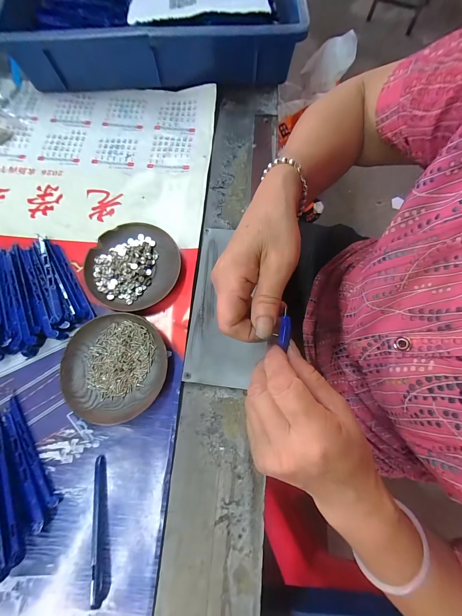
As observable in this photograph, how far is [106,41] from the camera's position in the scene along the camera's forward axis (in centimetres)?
32.6

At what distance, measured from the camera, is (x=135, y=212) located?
347 millimetres

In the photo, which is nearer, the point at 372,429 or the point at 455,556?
the point at 455,556

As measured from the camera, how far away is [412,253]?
0.23m

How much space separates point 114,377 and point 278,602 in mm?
352

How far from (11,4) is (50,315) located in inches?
17.76

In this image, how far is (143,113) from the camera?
0.39 m

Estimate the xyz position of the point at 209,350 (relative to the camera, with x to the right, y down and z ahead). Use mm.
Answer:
(-24, 49, 291)

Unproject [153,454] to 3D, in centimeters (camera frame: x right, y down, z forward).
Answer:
(-8.2, 15.6, 26.7)

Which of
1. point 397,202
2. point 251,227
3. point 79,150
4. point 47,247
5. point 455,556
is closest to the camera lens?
point 251,227

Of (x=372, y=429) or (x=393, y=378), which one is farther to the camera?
(x=372, y=429)

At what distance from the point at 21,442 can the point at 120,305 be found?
0.18 meters

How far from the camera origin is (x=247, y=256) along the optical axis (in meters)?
0.18

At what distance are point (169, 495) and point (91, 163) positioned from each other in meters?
0.44

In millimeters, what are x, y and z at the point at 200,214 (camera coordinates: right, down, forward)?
(-42, -128, 342)

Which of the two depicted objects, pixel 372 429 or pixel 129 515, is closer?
pixel 129 515

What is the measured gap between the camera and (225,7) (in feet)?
1.21

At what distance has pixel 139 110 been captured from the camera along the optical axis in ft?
1.28

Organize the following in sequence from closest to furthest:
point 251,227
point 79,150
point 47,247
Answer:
1. point 251,227
2. point 47,247
3. point 79,150

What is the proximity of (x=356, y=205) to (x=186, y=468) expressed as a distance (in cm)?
126.6

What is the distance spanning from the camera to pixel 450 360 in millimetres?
213

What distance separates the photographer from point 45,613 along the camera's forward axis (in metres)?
0.23

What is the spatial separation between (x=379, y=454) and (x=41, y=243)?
1.756 feet
